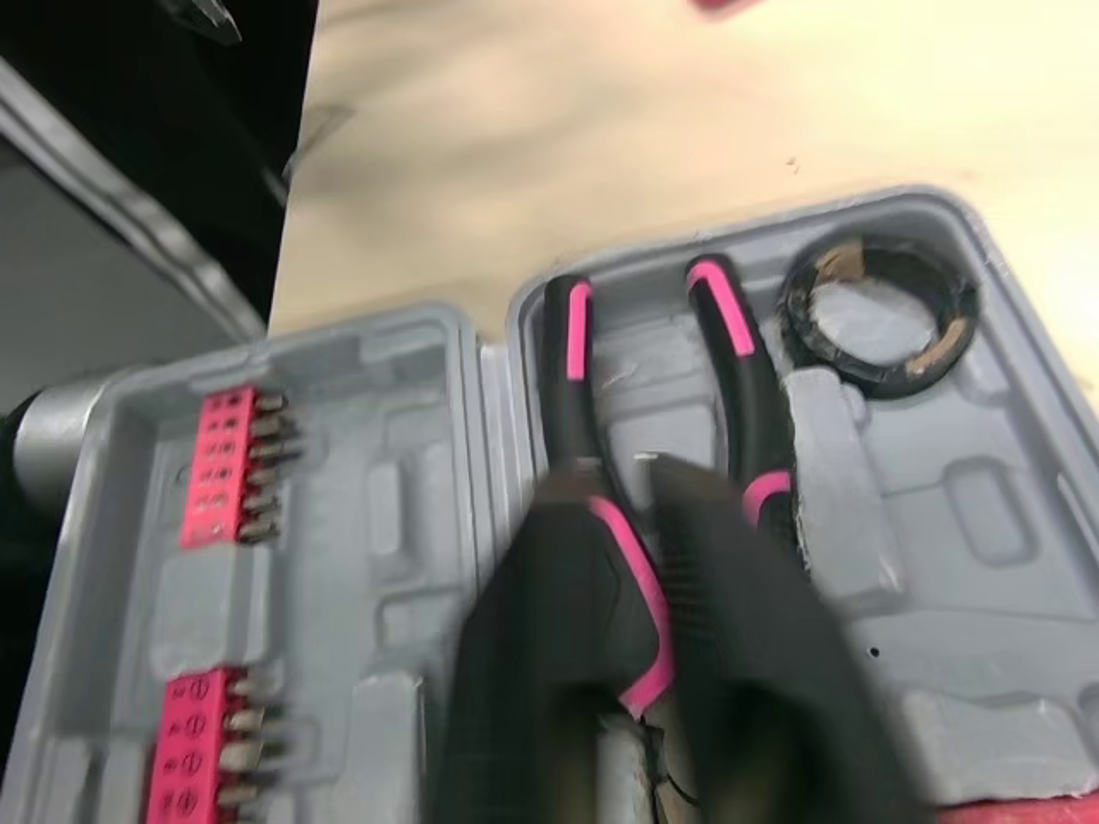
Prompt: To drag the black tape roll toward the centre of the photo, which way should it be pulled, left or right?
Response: left

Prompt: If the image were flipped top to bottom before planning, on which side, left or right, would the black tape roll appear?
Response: right

